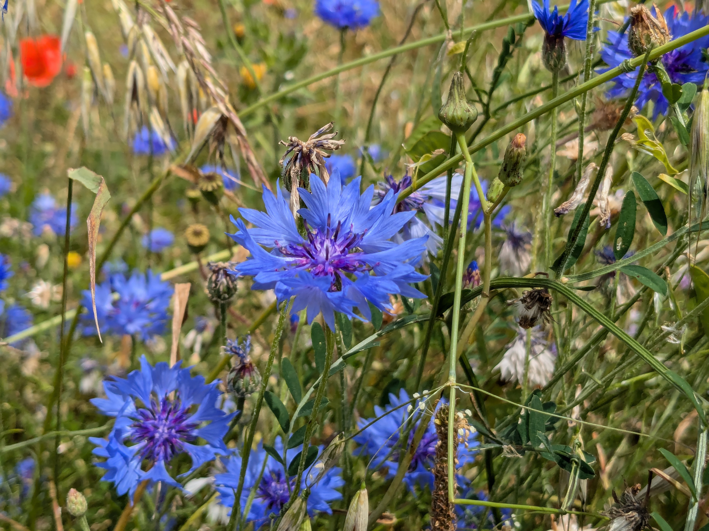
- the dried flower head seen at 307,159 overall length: 2cm
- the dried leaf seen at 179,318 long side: 3cm
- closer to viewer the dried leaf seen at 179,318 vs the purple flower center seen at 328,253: The purple flower center
